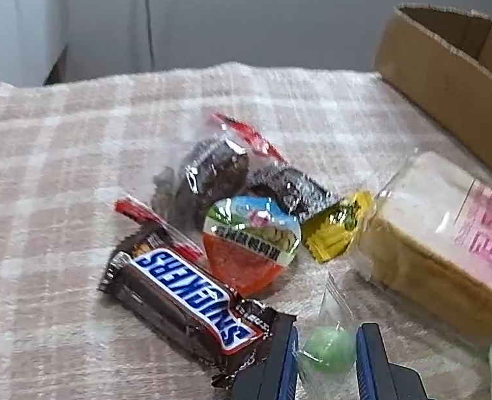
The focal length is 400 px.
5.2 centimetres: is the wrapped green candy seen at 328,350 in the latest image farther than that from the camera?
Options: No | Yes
Yes
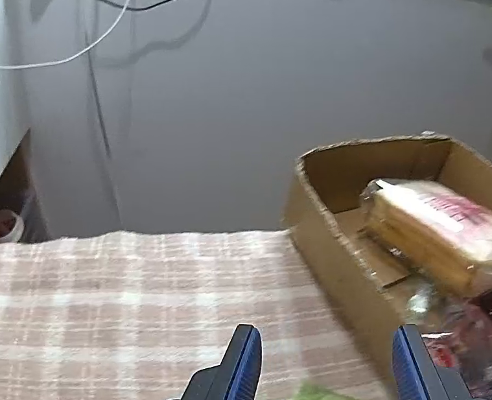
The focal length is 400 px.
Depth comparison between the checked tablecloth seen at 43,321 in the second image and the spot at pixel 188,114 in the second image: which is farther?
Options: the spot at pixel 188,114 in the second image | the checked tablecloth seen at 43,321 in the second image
the spot at pixel 188,114 in the second image
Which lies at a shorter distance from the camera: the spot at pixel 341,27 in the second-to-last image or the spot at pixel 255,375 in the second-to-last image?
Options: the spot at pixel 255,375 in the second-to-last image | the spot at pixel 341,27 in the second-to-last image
the spot at pixel 255,375 in the second-to-last image
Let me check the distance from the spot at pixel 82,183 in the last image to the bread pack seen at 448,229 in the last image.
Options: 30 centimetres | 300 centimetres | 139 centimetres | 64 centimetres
64 centimetres
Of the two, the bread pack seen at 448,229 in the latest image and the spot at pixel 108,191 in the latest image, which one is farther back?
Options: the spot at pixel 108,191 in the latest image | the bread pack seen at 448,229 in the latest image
the spot at pixel 108,191 in the latest image
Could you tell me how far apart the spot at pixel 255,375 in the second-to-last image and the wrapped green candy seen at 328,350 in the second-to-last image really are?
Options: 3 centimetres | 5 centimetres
3 centimetres
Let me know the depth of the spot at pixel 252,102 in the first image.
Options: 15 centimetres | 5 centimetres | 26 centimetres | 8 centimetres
26 centimetres
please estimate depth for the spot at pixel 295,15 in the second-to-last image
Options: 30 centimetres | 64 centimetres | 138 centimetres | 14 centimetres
64 centimetres
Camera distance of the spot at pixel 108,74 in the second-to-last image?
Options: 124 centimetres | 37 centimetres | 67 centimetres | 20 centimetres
67 centimetres
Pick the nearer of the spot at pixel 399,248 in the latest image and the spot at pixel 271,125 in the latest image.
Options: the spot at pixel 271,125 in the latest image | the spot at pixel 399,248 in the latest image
the spot at pixel 399,248 in the latest image
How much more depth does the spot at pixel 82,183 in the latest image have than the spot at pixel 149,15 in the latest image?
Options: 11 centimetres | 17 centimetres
17 centimetres
